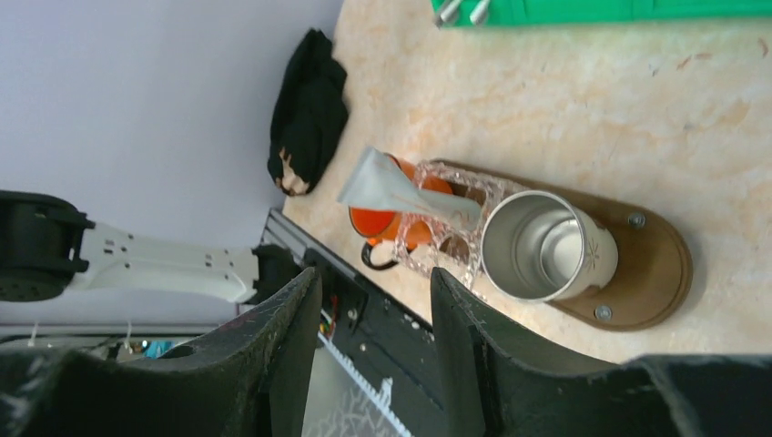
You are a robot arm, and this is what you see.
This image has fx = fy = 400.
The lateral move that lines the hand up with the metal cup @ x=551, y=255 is 14 cm to the right.
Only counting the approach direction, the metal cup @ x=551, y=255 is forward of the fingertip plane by 10 cm.
